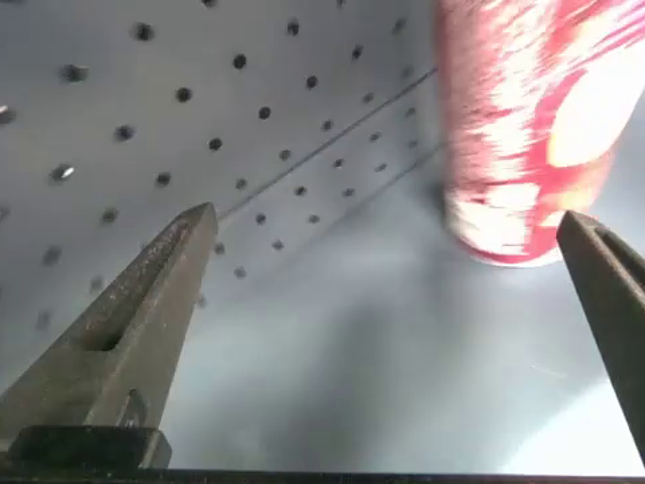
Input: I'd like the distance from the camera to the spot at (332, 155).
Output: ~0.223 m
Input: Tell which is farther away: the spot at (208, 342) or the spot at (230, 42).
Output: the spot at (208, 342)
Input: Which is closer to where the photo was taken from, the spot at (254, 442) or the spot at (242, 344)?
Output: the spot at (254, 442)
